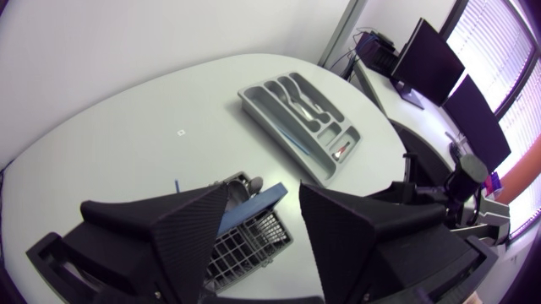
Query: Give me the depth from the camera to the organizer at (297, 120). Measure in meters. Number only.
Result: 0.536
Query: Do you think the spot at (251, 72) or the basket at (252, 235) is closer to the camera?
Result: basket at (252, 235)
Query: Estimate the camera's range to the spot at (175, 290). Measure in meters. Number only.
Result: 0.047
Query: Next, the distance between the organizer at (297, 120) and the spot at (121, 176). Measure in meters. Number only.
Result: 0.490
